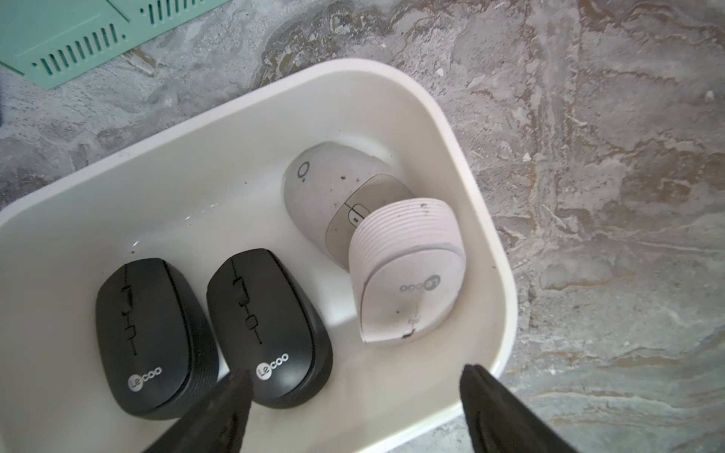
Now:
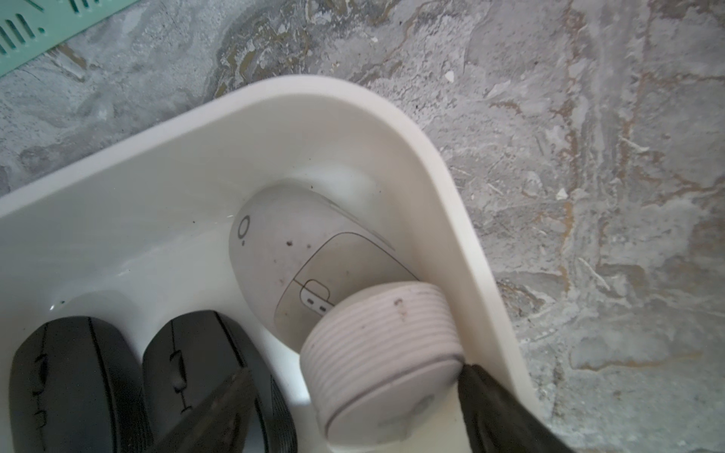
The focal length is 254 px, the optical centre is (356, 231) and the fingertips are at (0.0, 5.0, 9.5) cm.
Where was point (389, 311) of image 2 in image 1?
[417, 209]
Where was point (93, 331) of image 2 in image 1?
[167, 268]
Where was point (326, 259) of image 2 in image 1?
[369, 190]
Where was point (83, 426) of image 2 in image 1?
[165, 337]
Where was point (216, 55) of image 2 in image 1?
[261, 57]
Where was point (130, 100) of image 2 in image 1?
[191, 90]
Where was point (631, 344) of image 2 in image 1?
[584, 269]
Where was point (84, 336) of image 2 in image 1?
[160, 271]
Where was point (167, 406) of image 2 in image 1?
[232, 317]
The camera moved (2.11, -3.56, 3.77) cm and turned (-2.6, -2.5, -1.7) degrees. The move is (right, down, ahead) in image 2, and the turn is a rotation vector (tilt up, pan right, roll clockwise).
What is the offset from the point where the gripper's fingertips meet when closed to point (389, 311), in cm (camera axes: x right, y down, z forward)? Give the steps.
Same point in image 1: (417, 209)
Lens distortion: small
Corrected for the turn = (417, 209) rotated by (2.6, 2.5, 1.7) degrees = (430, 199)
Shift in y = 199 - 311 = -112 px
Pixels from centre = 199 - 231 = -32 px
Depth = (focal length * move down - pixels from centre * move ahead) / shift = (254 * (-3.56) - (-32) * 3.77) / (-112) = (-904.24 - (-120.64)) / (-112) = -783.6 / (-112) = 7.0 cm
Right of the camera: about 0.9 cm
Down from the camera: about 2.0 cm
Offset = (right, down, depth) - fingertips = (0.9, 2.0, 7.0) - (0.0, 5.0, 9.5) = (0.9, -3.0, -2.5) cm
Is that point where the fingertips would close? no
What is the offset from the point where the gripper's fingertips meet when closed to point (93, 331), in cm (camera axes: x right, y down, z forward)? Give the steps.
Same point in image 1: (167, 268)
Lens distortion: small
Corrected for the turn = (167, 268) rotated by (2.6, 2.5, 1.7) degrees = (184, 250)
Shift in x = 184 - 93 = 91 px
Pixels from centre = 184 - 356 = -172 px
Depth = (focal length * move right - pixels from centre * move ahead) / shift = (254 * 2.11 - (-172) * 3.77) / 91 = (535.94 - (-648.44)) / 91 = 1184.38 / 91 = 13.0 cm
Right of the camera: about -13.5 cm
Down from the camera: about 4.8 cm
Offset = (right, down, depth) - fingertips = (-13.5, 4.8, 13.0) - (0.0, 5.0, 9.5) = (-13.5, -0.2, 3.5) cm
Is that point where the fingertips would close? no
